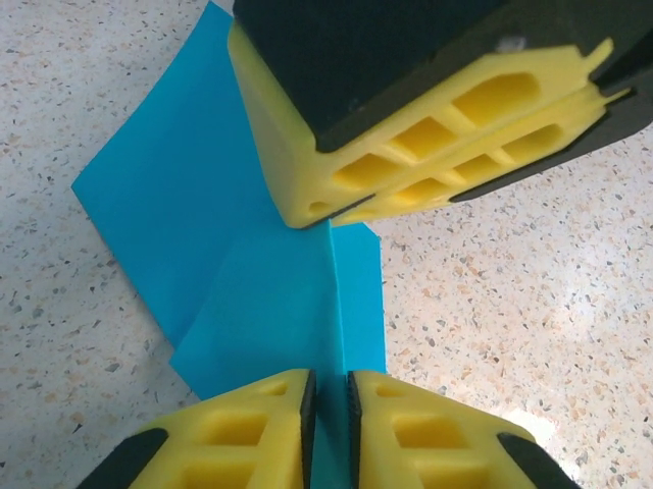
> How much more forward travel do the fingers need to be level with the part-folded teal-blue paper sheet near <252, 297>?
2.5 cm
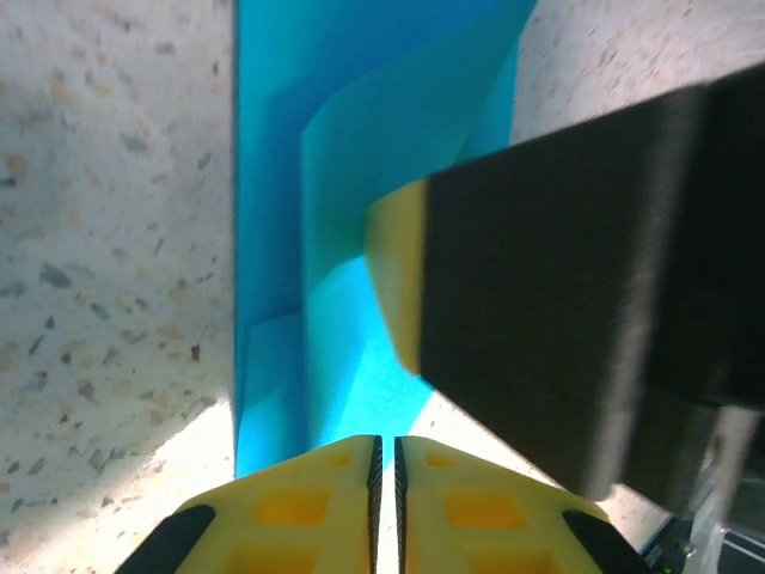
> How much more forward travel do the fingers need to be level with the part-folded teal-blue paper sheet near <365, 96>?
5.0 cm
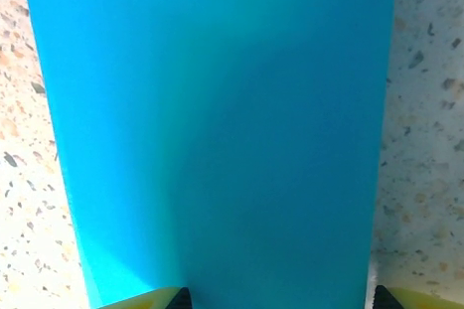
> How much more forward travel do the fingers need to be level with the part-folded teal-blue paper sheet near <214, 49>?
1.8 cm
